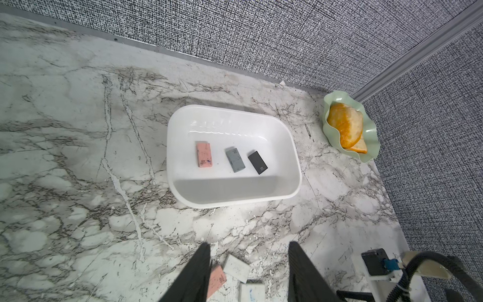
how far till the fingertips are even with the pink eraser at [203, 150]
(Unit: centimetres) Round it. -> That'd be 22 centimetres.
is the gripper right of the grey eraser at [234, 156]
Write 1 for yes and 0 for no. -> 1
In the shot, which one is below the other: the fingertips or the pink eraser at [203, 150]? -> The fingertips appear below the pink eraser at [203, 150] in the shot.
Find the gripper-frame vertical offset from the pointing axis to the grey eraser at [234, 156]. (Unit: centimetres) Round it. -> You'd move 7 centimetres down.
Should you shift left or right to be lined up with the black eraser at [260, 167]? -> My answer: right.
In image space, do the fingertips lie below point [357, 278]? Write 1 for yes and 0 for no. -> 0.
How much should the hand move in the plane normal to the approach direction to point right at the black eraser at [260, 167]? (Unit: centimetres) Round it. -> It's 3 centimetres right and 10 centimetres down.
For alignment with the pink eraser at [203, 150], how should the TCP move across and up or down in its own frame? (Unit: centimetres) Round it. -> Move 8 centimetres left and 5 centimetres down.
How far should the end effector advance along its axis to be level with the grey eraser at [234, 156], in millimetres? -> About 238 millimetres, forward only.
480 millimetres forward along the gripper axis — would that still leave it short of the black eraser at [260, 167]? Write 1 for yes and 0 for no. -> 0
